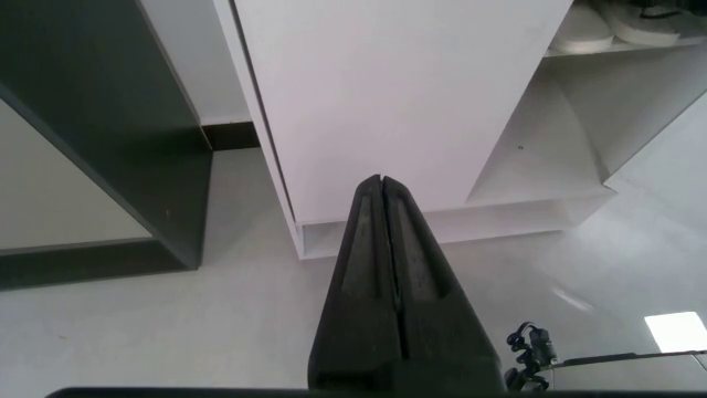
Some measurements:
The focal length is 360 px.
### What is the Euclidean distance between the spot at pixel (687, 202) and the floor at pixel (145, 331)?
0.92m

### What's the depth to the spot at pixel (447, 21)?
0.30m

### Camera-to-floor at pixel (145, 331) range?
0.65m

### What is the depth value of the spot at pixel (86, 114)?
0.40m

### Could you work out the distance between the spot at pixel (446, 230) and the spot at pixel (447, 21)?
0.48m

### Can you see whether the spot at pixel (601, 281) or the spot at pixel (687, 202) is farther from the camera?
The spot at pixel (601, 281)

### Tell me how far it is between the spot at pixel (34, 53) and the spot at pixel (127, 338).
0.50m

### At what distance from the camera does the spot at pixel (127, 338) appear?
0.64m

